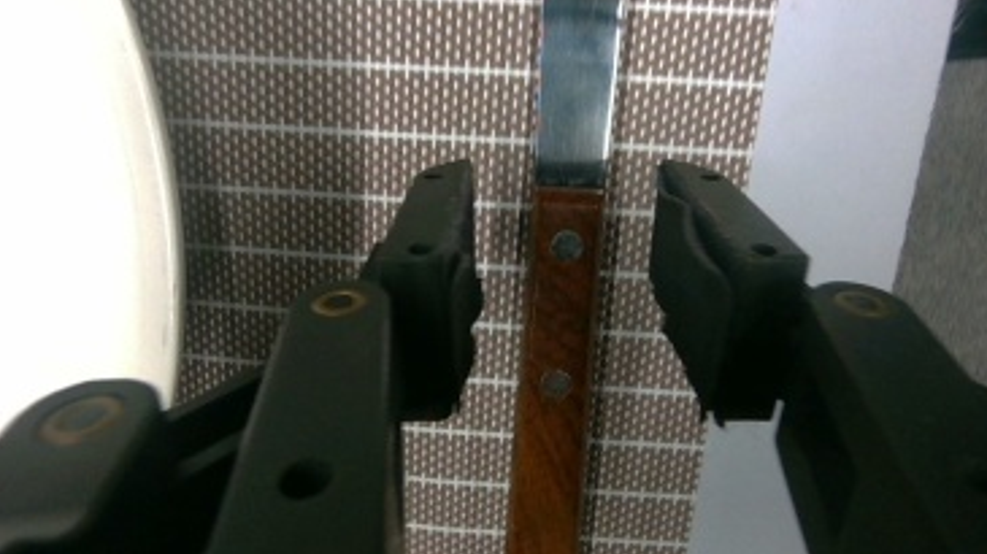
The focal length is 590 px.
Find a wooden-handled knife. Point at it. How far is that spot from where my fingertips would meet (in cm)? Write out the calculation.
Where the fingertips would meet: pixel (577, 243), depth ~ 11.2 cm
Wooden-handled knife: pixel (561, 420), depth ~ 11.1 cm
Forward = object depth - fingertip depth = 11.1 - 11.2 = -0.1 cm
Right of the fingertips ~ -0.3 cm
Down from the fingertips ~ 3.3 cm
Straight-line distance = sqrt(forward**2 + right**2 + down**2) = sqrt((-0.1)**2 + (-0.3)**2 + 3.3**2) = 3.3 cm
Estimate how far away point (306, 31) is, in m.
0.11
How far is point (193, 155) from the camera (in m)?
0.12
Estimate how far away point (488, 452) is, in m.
0.13
